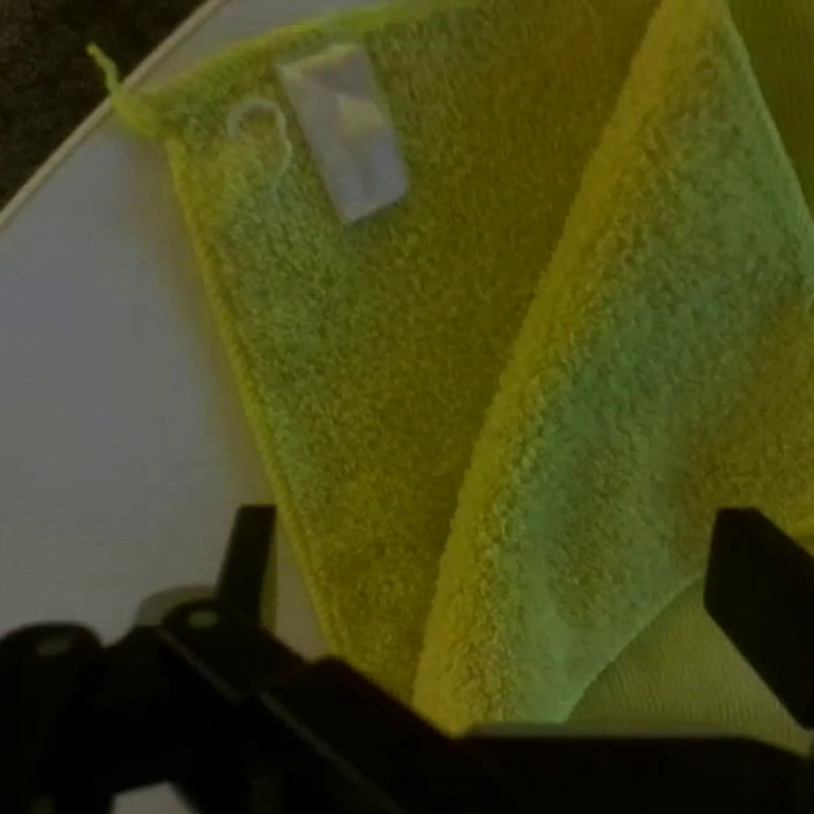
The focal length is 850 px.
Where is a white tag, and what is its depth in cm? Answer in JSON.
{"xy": [345, 133], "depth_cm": 19.8}
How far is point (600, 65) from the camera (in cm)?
19.9
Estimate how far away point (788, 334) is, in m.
0.20
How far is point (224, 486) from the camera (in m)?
0.23
